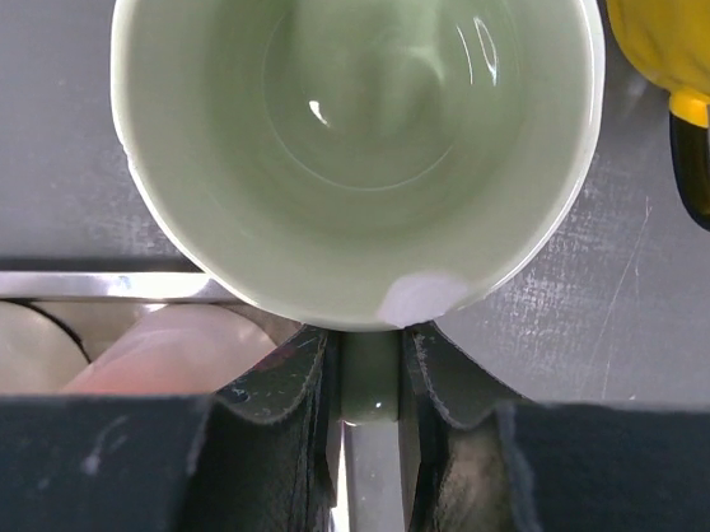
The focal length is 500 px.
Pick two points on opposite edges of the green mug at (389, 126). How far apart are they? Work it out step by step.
Physical size ≈ 9.5 cm
Opposite edges: (116, 126), (598, 126)
Size in the image = 598 − 116 = 482 px
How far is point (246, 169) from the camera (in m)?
0.131
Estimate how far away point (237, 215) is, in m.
0.117
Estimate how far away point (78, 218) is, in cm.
21.8
